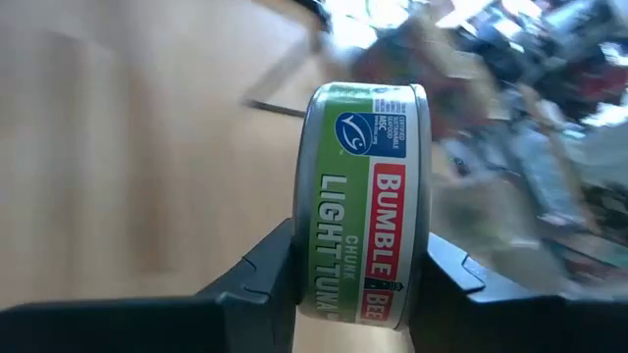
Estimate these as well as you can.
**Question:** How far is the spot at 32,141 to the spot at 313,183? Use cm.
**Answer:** around 28.4 cm

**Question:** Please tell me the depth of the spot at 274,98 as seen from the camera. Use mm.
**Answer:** around 464 mm

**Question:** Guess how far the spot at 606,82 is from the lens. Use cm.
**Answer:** around 266.6 cm

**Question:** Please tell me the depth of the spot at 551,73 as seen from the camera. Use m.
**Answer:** around 2.822 m

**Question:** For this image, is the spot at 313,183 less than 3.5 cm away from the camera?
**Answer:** no

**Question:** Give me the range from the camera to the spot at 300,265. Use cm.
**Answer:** around 8.3 cm

